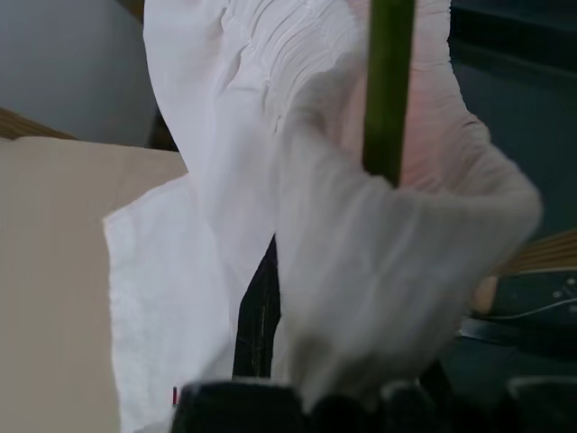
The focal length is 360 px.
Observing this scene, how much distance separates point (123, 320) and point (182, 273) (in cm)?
9.9

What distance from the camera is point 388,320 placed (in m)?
0.07

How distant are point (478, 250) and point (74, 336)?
391 mm

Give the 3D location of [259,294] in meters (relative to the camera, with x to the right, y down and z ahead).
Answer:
(-0.005, 0.017, 0.077)

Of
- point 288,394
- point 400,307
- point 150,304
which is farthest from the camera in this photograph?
point 150,304

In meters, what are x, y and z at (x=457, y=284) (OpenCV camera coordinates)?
(0.033, 0.013, 0.068)

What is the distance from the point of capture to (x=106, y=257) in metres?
0.36

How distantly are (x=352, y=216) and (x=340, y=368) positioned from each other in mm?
28

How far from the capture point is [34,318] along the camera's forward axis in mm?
376

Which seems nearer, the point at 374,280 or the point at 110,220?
the point at 374,280

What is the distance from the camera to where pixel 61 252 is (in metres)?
0.38

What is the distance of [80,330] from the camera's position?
0.35 meters

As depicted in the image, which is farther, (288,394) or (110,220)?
(110,220)

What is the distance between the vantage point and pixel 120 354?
32.5cm

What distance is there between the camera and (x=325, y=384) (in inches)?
2.54

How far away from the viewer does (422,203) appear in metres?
0.07

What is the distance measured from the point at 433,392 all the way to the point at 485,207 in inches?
1.42

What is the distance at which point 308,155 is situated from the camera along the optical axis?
78 mm

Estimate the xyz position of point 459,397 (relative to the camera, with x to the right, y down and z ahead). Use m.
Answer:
(0.026, 0.027, 0.052)

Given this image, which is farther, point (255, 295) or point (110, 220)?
point (110, 220)

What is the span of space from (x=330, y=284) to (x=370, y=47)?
5.3 centimetres

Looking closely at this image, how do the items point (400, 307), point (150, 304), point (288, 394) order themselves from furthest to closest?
point (150, 304) > point (400, 307) > point (288, 394)

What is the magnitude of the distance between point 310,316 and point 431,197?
0.107 feet
